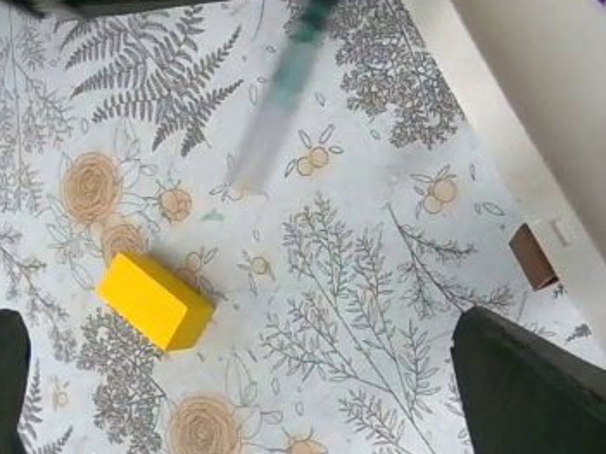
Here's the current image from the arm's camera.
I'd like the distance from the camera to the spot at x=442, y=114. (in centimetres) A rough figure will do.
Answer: 33
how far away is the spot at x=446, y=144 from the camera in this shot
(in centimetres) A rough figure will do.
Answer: 33
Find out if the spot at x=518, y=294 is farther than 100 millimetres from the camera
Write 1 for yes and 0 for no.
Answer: 1
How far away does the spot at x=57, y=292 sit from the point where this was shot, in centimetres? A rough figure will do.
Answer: 41
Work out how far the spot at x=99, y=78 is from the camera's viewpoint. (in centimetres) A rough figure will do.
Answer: 41
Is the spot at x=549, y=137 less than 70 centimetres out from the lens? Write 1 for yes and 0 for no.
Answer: 1
